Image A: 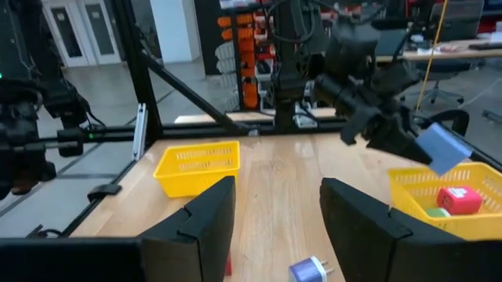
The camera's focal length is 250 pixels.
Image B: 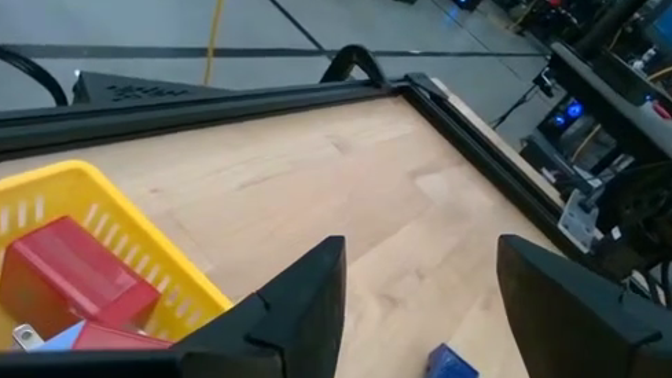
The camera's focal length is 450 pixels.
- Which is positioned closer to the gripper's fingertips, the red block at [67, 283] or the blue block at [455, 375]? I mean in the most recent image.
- The red block
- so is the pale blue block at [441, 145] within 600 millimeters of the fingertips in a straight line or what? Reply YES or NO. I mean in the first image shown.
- YES
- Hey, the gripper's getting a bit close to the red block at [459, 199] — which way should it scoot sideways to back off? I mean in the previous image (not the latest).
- Left
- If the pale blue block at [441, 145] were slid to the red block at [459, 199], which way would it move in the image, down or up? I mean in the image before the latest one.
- Down
